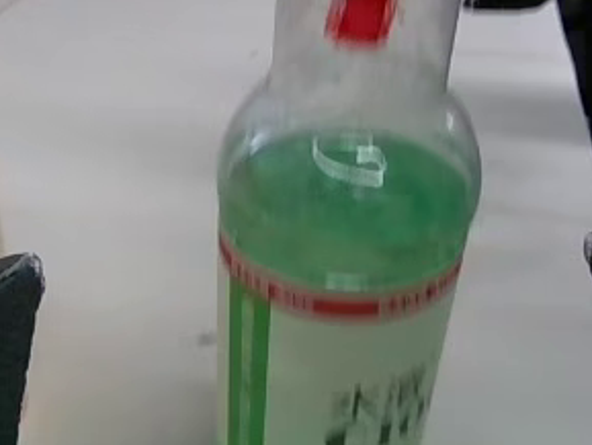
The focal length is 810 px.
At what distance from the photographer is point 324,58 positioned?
164mm

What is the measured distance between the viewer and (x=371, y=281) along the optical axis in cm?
18.0

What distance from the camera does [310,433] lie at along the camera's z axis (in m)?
0.204

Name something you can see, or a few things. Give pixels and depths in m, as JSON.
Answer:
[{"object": "juice bottle", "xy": [349, 298], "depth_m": 0.182}]

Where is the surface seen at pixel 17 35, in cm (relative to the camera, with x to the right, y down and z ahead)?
(-18.2, -12.2, 51.1)

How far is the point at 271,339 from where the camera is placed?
19.1cm

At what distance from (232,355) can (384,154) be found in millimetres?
67

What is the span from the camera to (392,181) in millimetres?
173

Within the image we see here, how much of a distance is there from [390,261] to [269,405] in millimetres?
51

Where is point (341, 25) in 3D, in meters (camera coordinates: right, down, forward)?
(0.009, -0.039, 0.159)

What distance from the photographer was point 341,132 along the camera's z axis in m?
0.170

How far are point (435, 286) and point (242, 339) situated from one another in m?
0.048

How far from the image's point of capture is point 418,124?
0.563 feet

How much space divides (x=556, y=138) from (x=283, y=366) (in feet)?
0.979

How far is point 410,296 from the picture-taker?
0.186 m
